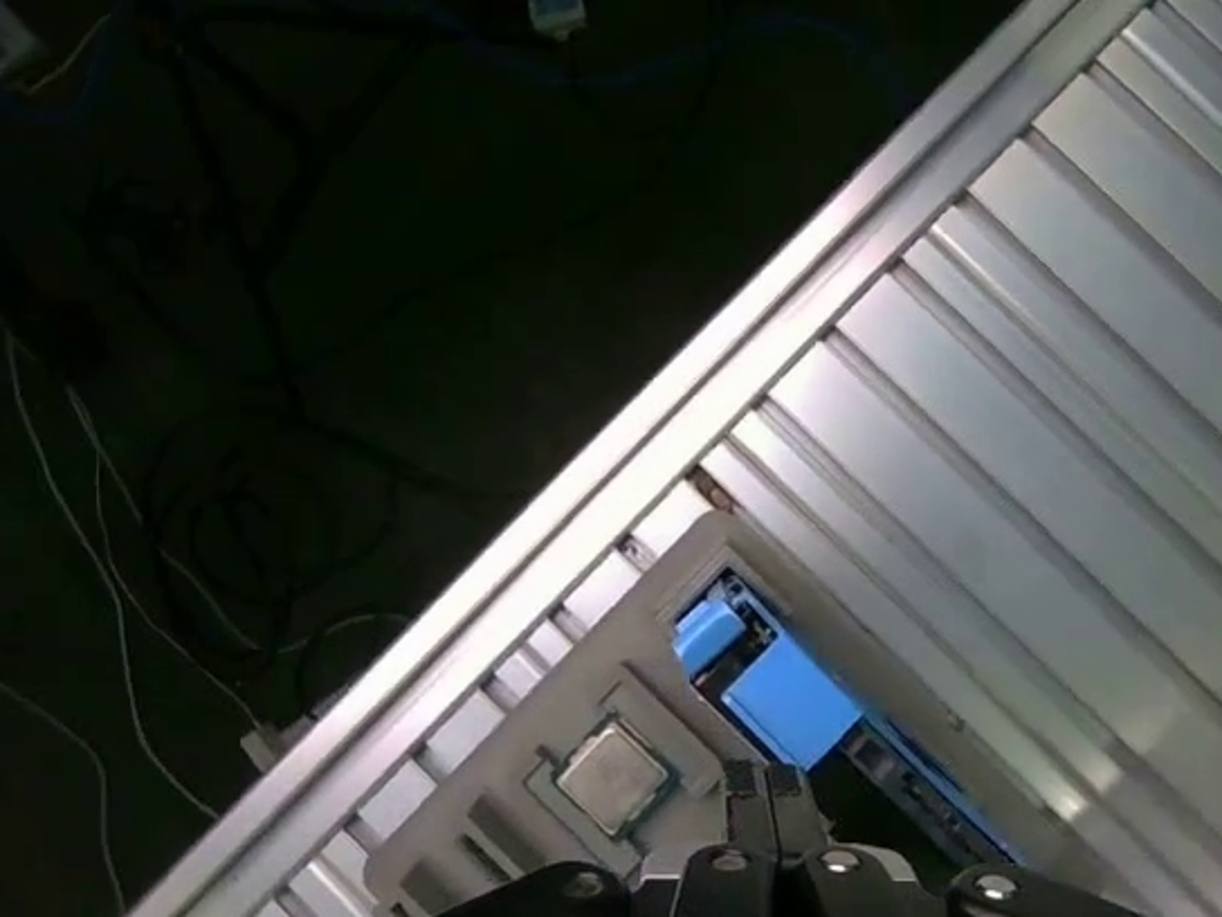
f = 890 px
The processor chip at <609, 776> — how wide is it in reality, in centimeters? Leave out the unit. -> 3.5
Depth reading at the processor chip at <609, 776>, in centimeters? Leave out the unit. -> 33.8
